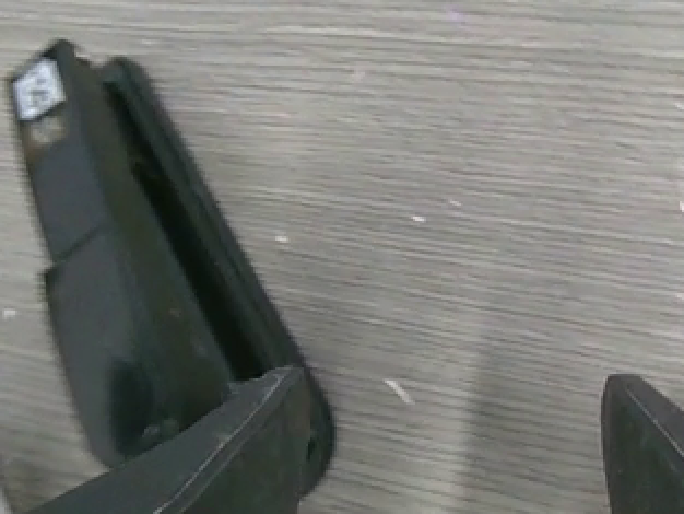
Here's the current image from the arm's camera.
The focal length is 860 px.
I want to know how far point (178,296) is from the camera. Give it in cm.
22.8 centimeters.
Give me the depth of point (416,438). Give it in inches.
9.6 inches.
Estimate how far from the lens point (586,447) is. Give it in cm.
22.3 centimeters.
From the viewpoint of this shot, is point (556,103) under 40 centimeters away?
Yes.
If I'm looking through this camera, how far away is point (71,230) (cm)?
23.5 centimeters.
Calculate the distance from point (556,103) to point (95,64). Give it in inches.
6.4 inches.
